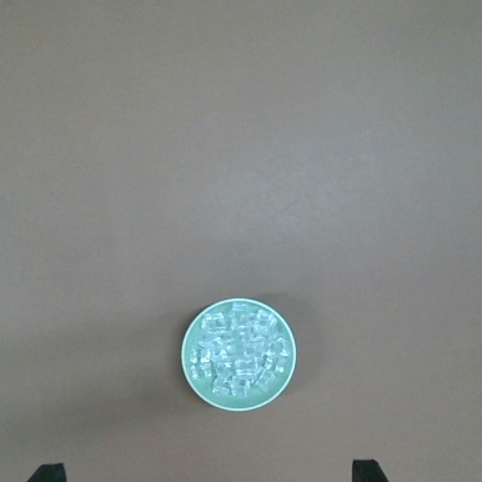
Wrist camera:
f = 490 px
width (the bowl) = 135 mm
